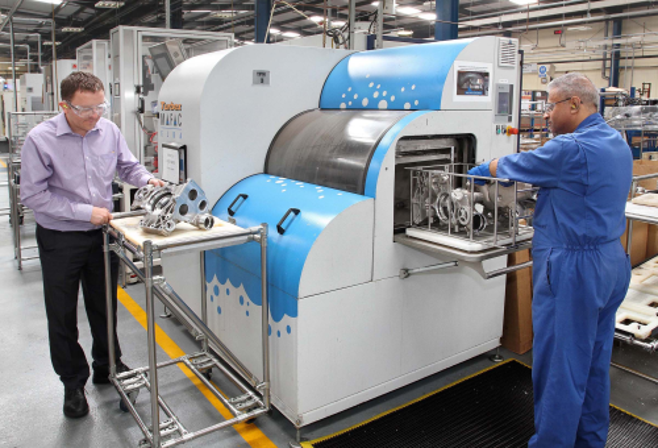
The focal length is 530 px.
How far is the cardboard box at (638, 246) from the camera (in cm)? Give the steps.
Edge pixels: (641, 222), (632, 265)
Actual span ≈ 35.6 cm
Span in the image = sqrt((641 - 632)^2 + (265 - 222)^2) = 44 px
Depth = focal length * actual span / span in the image = 530 * 35.6 / 44 = 428.8 cm
